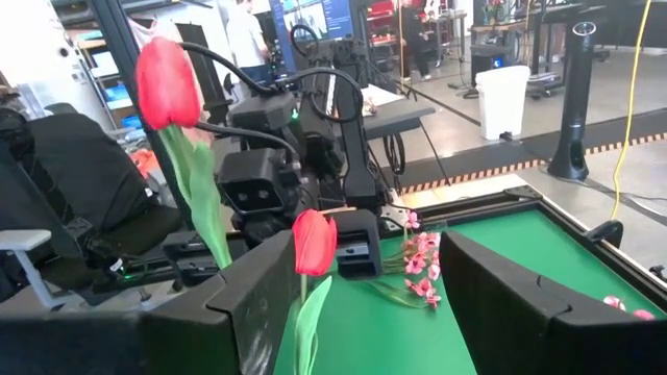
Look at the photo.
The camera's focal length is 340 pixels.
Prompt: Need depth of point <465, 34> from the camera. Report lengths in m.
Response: 4.832 m

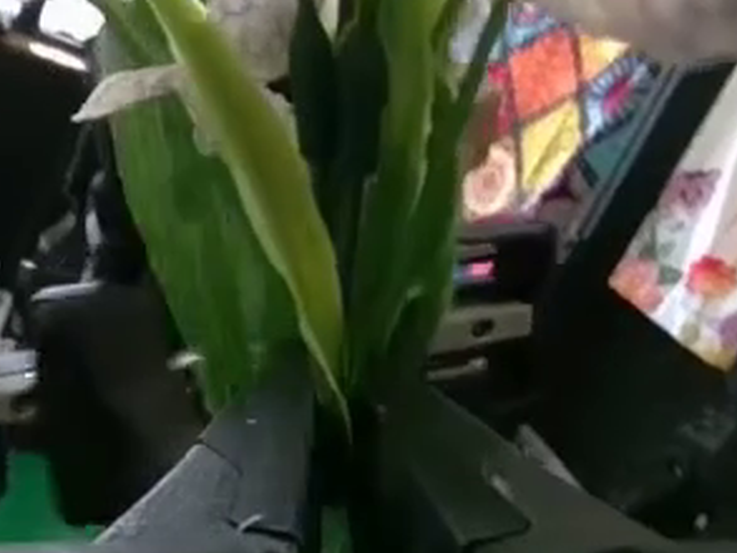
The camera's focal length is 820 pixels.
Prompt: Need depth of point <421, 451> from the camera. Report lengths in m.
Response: 0.076 m

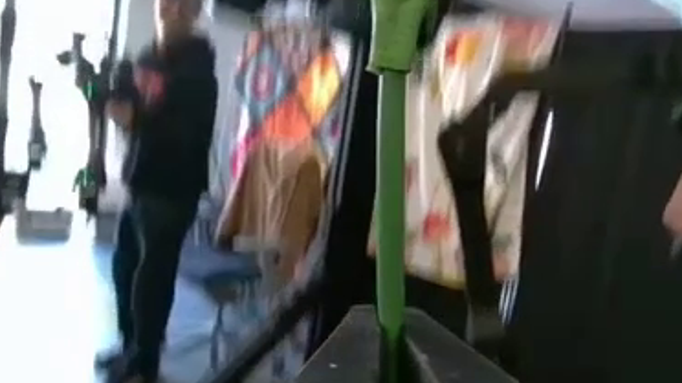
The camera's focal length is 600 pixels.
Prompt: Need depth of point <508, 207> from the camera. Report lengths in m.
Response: 2.293 m

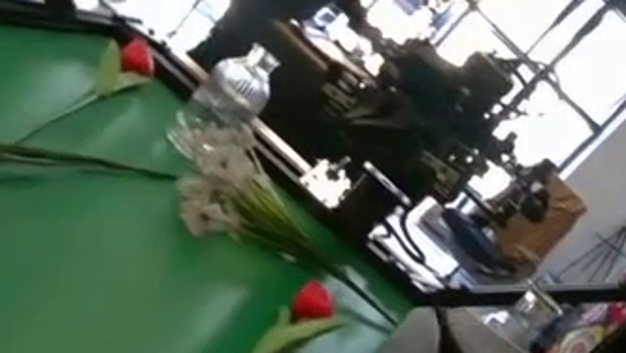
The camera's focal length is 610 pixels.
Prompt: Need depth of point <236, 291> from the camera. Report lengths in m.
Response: 0.479 m

